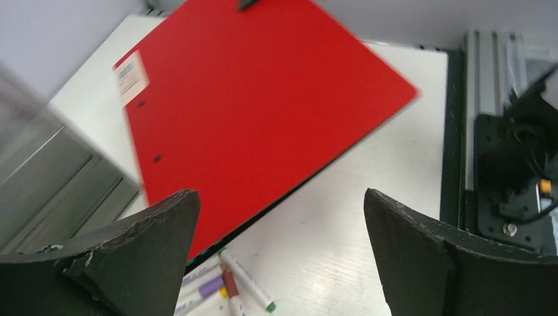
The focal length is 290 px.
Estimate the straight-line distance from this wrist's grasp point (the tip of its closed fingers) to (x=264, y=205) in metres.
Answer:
0.062

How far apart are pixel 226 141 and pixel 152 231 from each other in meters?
0.157

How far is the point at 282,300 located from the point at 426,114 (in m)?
0.348

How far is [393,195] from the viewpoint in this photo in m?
0.387

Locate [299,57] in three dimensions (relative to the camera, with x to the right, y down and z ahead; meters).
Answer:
(0.015, -0.092, 0.254)

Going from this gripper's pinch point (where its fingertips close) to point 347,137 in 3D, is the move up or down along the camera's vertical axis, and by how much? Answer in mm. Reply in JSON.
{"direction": "up", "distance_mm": 35}

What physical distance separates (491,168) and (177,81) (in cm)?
40.1

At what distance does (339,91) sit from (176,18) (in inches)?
10.35

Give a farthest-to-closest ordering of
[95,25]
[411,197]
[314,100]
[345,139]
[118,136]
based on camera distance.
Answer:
[95,25] > [118,136] > [411,197] > [314,100] > [345,139]

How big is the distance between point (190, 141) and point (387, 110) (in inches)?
6.91

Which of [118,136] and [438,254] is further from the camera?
[118,136]

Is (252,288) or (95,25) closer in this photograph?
(252,288)

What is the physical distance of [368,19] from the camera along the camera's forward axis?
58.3 centimetres

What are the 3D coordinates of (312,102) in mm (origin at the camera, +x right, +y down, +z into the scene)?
(24, -47, 229)

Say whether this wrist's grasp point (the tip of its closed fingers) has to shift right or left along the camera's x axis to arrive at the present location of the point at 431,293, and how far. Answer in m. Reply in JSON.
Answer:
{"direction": "right", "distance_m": 0.045}

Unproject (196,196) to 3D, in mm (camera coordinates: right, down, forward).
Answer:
(-44, 18, 147)

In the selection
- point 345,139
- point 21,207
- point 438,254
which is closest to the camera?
point 438,254

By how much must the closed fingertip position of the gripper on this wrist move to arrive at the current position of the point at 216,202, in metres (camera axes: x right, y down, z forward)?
(-0.051, 0.014, 0.079)

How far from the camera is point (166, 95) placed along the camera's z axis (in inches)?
12.19

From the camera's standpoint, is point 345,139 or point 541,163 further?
point 541,163

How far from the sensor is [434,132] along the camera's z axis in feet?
1.414

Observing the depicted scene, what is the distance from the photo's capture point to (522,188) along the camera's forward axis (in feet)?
1.160

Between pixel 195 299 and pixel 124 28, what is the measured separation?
1.974ft

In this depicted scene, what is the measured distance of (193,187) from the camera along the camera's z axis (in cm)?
24.4

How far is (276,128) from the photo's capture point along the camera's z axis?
0.234 metres

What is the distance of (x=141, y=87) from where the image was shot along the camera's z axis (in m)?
0.334

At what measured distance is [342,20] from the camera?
60.2 centimetres
